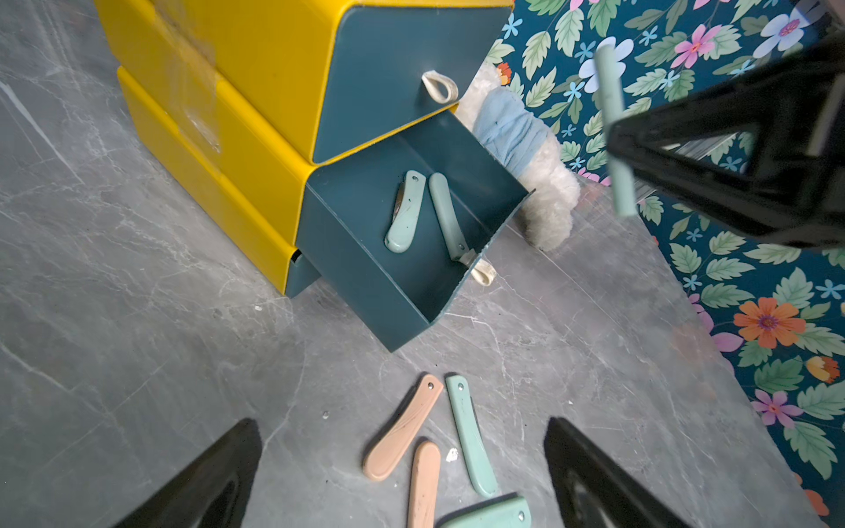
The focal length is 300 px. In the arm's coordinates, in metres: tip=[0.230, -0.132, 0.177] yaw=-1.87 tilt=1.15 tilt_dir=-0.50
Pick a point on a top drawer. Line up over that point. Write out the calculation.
Top drawer: pixel (327, 63)
Spot straight below the gripper: (314, 469)
Gap right in the image ~ -0.053 m (as if seen from straight overhead; perspective puts the point's pixel right of the landing spot)
Gap up in the image ~ 0.114 m
Image right, in the arm's axes = (cos(yaw), sin(yaw)) = (cos(-1.87), sin(-1.87)) = (-0.295, -0.956)
Image up, in the arm's axes = (-sin(yaw), cos(yaw)) = (0.956, -0.295)
Move = gap right * image right + gap up * image up = -0.053 * (-0.295, -0.956) + 0.114 * (0.956, -0.295) = (0.125, 0.017) m
New position = tip + move = (0.230, -0.132) + (0.125, 0.017) = (0.355, -0.115) m
Length of the move = sqrt(0.125**2 + 0.017**2) = 0.126 m
Lined up before the move (within 0.02 m)? 0.126 >= 0.02, so no
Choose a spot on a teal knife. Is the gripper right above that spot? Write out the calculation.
Teal knife: pixel (482, 477)
Spot straight below the gripper: (314, 469)
Gap right in the image ~ 0.143 m
Gap up in the image ~ -0.003 m
Image right, in the arm's axes = (cos(yaw), sin(yaw)) = (cos(-1.87), sin(-1.87)) = (-0.295, -0.956)
Image up, in the arm's axes = (-sin(yaw), cos(yaw)) = (0.956, -0.295)
Move = gap right * image right + gap up * image up = 0.143 * (-0.295, -0.956) + (-0.003) * (0.956, -0.295) = (-0.045, -0.136) m
New position = tip + move = (0.230, -0.132) + (-0.045, -0.136) = (0.185, -0.268) m
Length of the move = sqrt((-0.045)**2 + (-0.136)**2) = 0.143 m
Lined up (within 0.02 m)? 0.143 >= 0.02, so no
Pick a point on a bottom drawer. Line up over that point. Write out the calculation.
Bottom drawer: pixel (400, 290)
Spot straight below the gripper: (314, 469)
Gap right in the image ~ 0.009 m
Gap up in the image ~ 0.072 m
Image right, in the arm's axes = (cos(yaw), sin(yaw)) = (cos(-1.87), sin(-1.87)) = (-0.295, -0.956)
Image up, in the arm's axes = (-sin(yaw), cos(yaw)) = (0.956, -0.295)
Move = gap right * image right + gap up * image up = 0.009 * (-0.295, -0.956) + 0.072 * (0.956, -0.295) = (0.066, -0.030) m
New position = tip + move = (0.230, -0.132) + (0.066, -0.030) = (0.296, -0.162) m
Length of the move = sqrt(0.066**2 + (-0.030)**2) = 0.072 m
Lined up before the move (within 0.02 m)? 0.072 >= 0.02, so no
